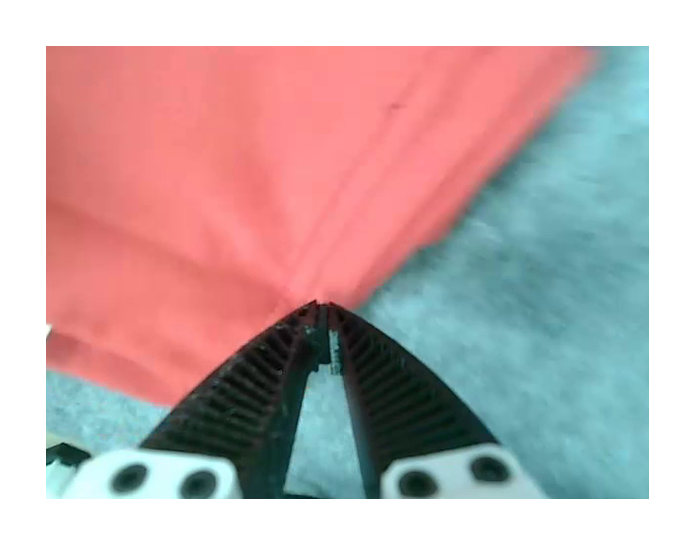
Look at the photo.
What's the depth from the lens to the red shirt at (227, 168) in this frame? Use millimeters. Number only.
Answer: 130
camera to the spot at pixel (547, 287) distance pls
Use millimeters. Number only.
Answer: 135
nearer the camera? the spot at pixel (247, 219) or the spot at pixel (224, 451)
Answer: spot at pixel (224, 451)
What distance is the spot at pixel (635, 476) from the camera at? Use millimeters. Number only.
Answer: 178
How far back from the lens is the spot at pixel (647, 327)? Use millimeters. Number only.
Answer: 139
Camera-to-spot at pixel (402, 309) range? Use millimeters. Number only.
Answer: 145
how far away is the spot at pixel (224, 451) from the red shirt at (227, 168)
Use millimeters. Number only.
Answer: 80
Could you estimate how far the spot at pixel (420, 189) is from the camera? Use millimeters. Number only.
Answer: 122
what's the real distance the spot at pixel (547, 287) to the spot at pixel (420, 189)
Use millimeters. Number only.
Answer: 50
